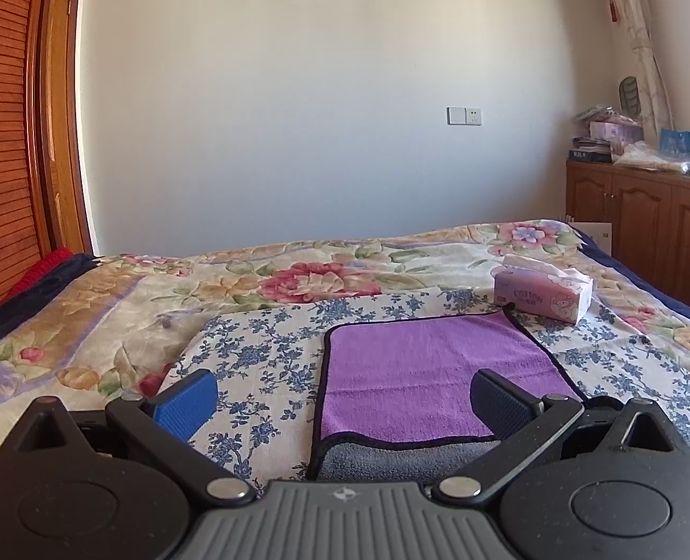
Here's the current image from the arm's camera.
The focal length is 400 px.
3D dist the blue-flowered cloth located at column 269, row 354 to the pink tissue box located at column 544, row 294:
42.2 centimetres
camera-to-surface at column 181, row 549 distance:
4.3 centimetres
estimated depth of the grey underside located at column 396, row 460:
29.5 centimetres
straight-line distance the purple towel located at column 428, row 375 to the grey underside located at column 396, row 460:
15.5 centimetres
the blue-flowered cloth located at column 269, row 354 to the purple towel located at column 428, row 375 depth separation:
8.8 centimetres
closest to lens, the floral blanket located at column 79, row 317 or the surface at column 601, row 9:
The floral blanket located at column 79, row 317
